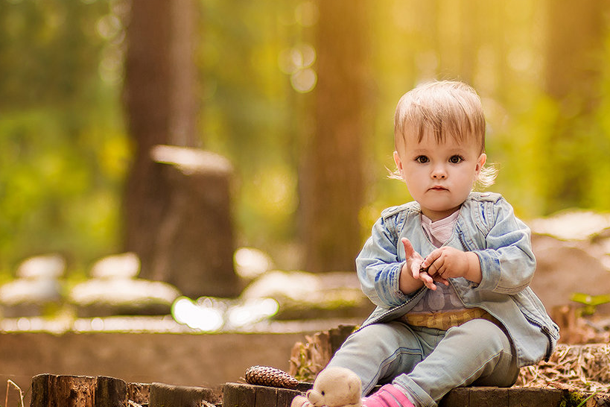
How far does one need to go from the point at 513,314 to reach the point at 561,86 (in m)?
10.7

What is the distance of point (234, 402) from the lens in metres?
2.45

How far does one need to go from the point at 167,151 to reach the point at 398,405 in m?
7.00

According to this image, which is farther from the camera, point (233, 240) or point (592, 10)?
point (592, 10)

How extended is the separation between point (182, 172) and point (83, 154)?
15.3 meters

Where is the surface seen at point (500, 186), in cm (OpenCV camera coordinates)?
(391, -34, 1633)

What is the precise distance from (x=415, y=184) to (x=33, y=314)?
6.03 metres

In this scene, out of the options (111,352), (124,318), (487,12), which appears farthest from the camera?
(487,12)

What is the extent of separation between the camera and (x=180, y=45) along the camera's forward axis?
1160cm

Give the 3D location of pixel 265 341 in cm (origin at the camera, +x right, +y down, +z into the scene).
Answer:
(-25, 87, 510)

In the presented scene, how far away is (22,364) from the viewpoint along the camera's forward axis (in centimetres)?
512

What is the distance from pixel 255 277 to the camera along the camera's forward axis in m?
9.48

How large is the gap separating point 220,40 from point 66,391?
2307 centimetres

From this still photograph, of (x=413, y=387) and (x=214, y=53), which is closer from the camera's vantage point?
(x=413, y=387)

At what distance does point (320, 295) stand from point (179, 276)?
1855mm

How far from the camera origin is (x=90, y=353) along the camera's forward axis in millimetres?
5129

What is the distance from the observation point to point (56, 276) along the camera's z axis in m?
13.3

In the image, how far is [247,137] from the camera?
25963mm

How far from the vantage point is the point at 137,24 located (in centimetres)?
1133

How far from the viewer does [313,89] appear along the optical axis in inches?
374

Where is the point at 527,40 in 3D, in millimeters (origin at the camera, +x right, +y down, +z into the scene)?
(11110, -8116, 40765)

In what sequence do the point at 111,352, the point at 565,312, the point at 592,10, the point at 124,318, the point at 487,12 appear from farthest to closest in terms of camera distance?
the point at 487,12
the point at 592,10
the point at 124,318
the point at 111,352
the point at 565,312

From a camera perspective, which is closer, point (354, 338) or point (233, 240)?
point (354, 338)
